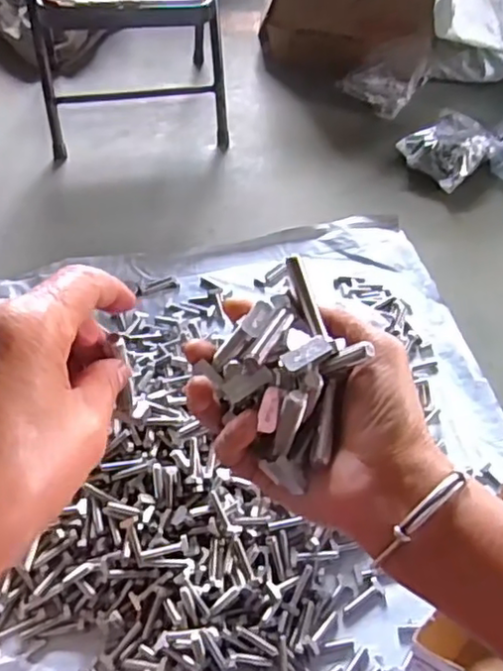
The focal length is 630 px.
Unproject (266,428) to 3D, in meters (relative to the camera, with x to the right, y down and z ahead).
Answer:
(0.007, 0.042, 0.286)

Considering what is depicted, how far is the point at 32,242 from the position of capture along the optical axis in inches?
41.77

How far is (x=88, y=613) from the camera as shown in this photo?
27.47 inches

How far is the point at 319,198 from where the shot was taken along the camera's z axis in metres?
1.133

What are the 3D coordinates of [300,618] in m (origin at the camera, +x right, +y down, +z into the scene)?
(0.054, 0.314, 0.692)

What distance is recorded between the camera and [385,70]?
4.412 feet

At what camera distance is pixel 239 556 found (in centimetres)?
70.6

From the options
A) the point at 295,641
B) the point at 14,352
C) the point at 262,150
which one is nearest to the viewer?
the point at 14,352

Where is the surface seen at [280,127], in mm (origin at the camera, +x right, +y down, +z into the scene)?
(60, -424, 1278)

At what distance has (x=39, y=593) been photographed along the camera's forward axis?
0.699 metres

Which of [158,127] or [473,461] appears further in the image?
[158,127]

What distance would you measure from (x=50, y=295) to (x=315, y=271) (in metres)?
0.839

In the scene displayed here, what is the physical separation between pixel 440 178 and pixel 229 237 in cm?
41.1

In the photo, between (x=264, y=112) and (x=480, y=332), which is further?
(x=264, y=112)

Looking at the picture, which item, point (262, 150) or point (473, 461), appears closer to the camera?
point (473, 461)

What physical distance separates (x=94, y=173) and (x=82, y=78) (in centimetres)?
32.1

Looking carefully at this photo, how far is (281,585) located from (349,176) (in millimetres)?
764

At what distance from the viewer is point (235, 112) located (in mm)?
1299

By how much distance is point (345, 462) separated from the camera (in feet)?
0.924

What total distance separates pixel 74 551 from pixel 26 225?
0.601m

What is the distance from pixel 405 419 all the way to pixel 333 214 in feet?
2.849

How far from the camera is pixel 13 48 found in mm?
1345

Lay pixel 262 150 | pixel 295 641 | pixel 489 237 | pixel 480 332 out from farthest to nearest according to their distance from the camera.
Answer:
pixel 262 150 → pixel 489 237 → pixel 480 332 → pixel 295 641
